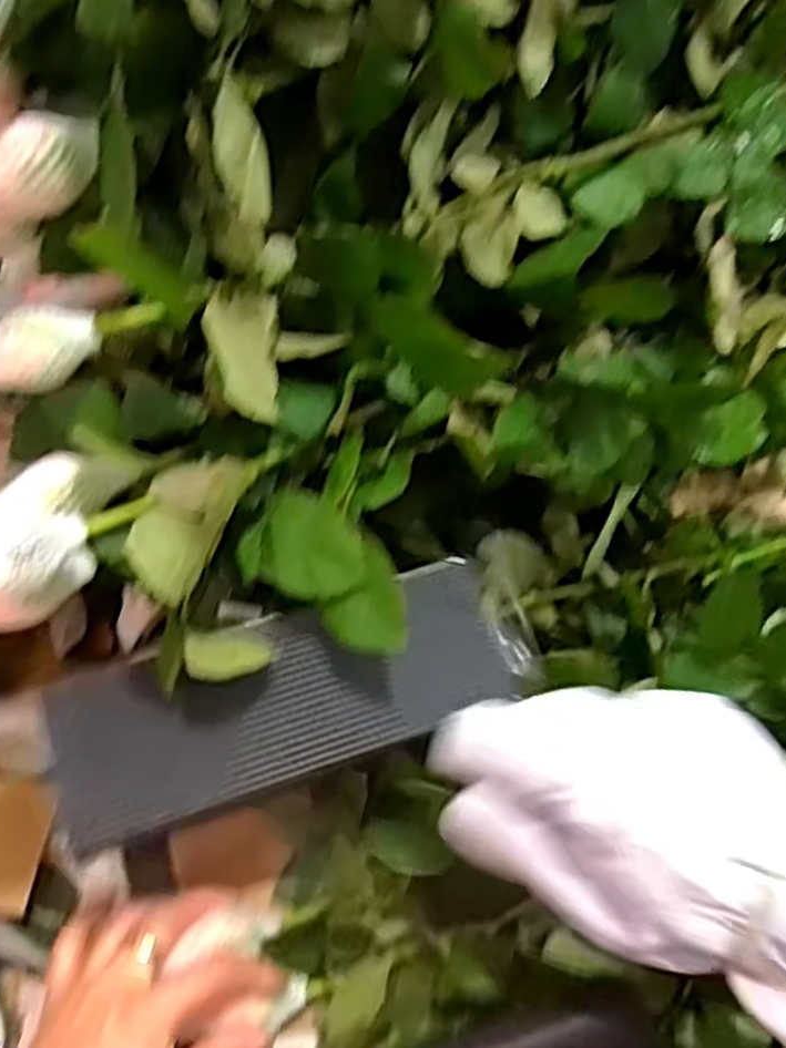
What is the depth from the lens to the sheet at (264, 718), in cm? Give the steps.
Edges: (46, 775), (506, 624)
Actual size parallel to the image plane ~ 22.1 cm
Size in pixels = sqrt((506 - 46)**2 + (775 - 624)**2) = 484 px
Focal length ~ 890 px
Distance from the camera = focal length * actual size / size in pixels = 890 * 22.1 / 484 = 40.6 cm
